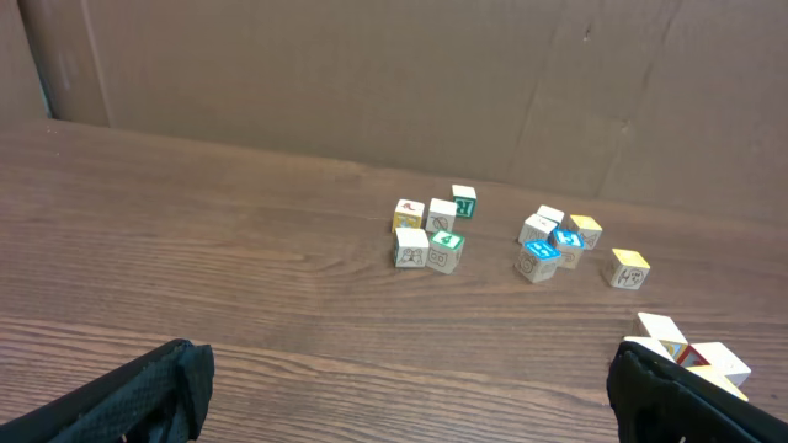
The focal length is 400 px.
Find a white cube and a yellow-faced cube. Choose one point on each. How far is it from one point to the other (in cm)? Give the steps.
White cube: at (447, 244), depth ~ 39.5 cm
Yellow-faced cube: at (624, 271), depth ~ 41.5 cm
Difference in the image plane ~ 19.1 cm
Depth difference = 41.5 - 39.5 = 2.0 cm
Total distance = sqrt(difference in the image plane**2 + depth difference**2) = sqrt(19.1**2 + 2.0**2) = 19.2 cm
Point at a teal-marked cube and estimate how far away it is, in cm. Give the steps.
Location: (463, 192)
Edges: (464, 186), (464, 217)
Size in pixels = 217 - 186 = 31 px
Actual size ~ 3.9 cm
Distance from the camera = focal length * actual size / size in pixels = 400 * 3.9 / 31 = 50.3 cm
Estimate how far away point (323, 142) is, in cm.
62.9
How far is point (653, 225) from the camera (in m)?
0.571
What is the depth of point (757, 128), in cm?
56.8
